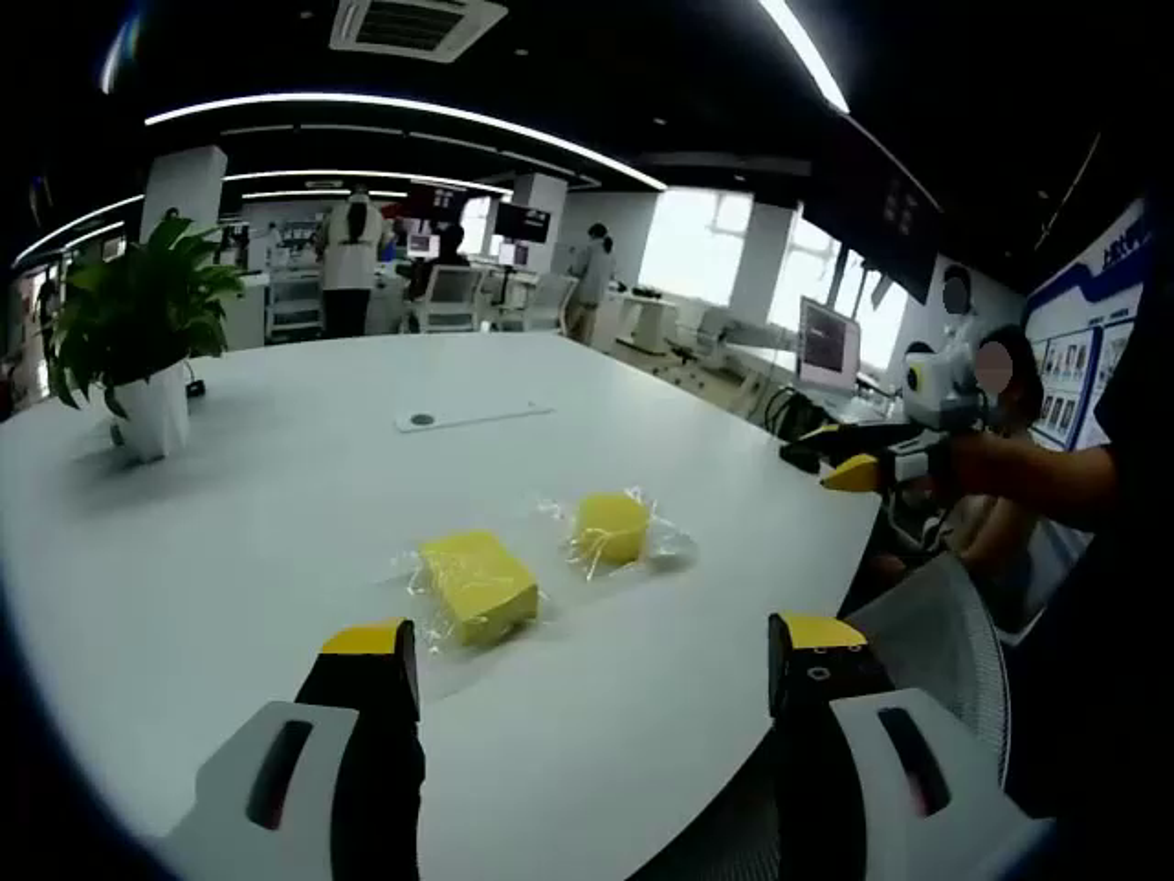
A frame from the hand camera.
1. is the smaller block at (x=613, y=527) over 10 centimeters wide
no
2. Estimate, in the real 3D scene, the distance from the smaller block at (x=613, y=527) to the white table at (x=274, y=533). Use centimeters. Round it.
Roughly 35 centimeters.
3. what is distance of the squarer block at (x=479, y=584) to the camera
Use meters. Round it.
Its depth is about 0.27 meters.
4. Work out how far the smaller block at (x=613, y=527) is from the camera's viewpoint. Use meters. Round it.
I'd say 0.38 meters.
